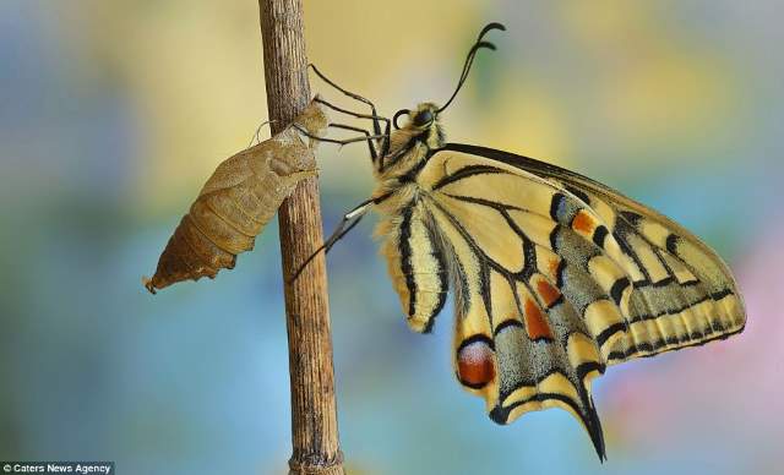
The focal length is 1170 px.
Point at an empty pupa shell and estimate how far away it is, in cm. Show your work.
Location: (240, 202)
Endpoints: (154, 290), (324, 109)
Span in the image = sqrt((324 - 154)^2 + (290 - 109)^2) = 248 px
Real span: about 2.6 cm
Distance from the camera = focal length * real span / span in the image = 1170 * 2.6 / 248 = 12.3 cm
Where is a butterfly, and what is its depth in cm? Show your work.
Location: (532, 266)
Endpoints: (330, 141), (716, 339)
Span in the image = sqrt((716 - 330)^2 + (339 - 141)^2) = 434 px
Real span: about 5.4 cm
Distance from the camera = focal length * real span / span in the image = 1170 * 5.4 / 434 = 14.6 cm
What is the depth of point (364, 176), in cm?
16.1
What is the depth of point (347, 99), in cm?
16.0
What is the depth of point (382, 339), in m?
0.163
